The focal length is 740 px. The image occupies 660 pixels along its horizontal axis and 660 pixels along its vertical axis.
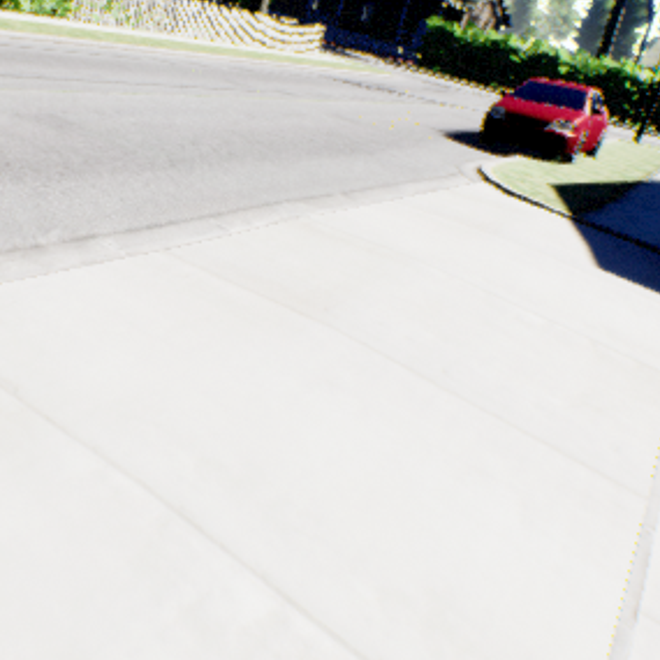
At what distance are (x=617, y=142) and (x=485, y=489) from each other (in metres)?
25.6

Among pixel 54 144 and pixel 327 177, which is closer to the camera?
pixel 54 144

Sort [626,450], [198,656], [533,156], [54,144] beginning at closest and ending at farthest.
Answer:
[198,656] → [626,450] → [54,144] → [533,156]

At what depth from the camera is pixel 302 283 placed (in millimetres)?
5354

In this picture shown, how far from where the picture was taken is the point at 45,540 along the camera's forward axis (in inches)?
96.2

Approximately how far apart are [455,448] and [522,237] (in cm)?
529

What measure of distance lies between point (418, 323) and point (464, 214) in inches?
166

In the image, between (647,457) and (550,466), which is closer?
(550,466)

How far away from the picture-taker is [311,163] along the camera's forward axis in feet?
31.8

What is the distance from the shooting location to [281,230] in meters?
6.46

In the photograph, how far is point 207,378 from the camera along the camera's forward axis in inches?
147

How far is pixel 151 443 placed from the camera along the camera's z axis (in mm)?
3104

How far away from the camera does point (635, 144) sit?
2787 centimetres

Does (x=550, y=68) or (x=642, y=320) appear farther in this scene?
(x=550, y=68)

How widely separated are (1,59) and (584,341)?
959 centimetres

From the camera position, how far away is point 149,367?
3666mm

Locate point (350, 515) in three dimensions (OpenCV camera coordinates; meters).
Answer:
(0.05, 0.72, 3.19)

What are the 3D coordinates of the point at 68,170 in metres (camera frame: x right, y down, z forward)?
(-2.38, -1.46, 6.33)

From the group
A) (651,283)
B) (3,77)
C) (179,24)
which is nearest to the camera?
(651,283)

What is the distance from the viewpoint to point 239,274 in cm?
519

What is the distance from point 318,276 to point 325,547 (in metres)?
2.89

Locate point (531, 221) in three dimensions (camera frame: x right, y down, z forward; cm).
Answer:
(246, -144, 988)

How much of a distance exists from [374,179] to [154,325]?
6.22 meters
